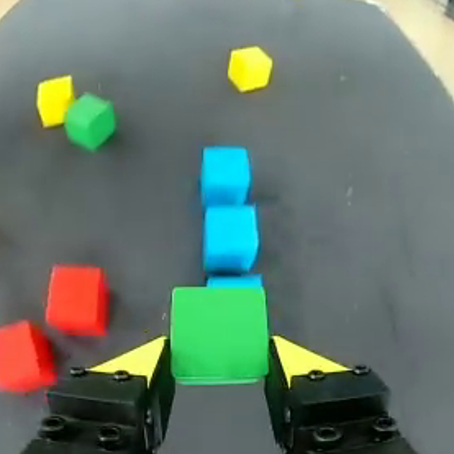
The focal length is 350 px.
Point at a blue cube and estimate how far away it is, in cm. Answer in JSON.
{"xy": [230, 227], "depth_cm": 21.2}
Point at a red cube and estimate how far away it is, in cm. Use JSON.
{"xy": [77, 300], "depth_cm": 17.2}
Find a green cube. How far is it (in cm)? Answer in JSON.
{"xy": [218, 325], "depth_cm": 10.3}
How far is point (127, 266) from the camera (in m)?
0.219
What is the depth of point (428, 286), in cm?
23.8
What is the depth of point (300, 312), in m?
0.217
